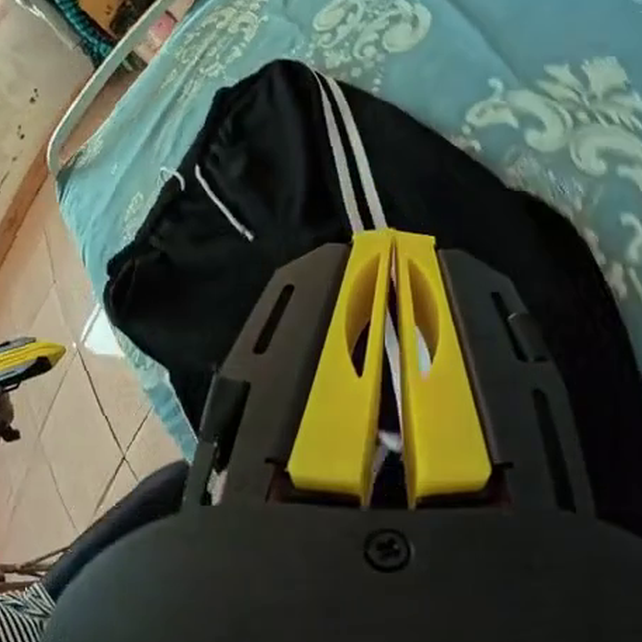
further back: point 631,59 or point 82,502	point 82,502
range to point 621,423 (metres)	0.225
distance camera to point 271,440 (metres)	0.070
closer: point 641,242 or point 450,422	point 450,422
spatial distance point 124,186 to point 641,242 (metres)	0.756
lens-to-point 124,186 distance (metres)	0.643
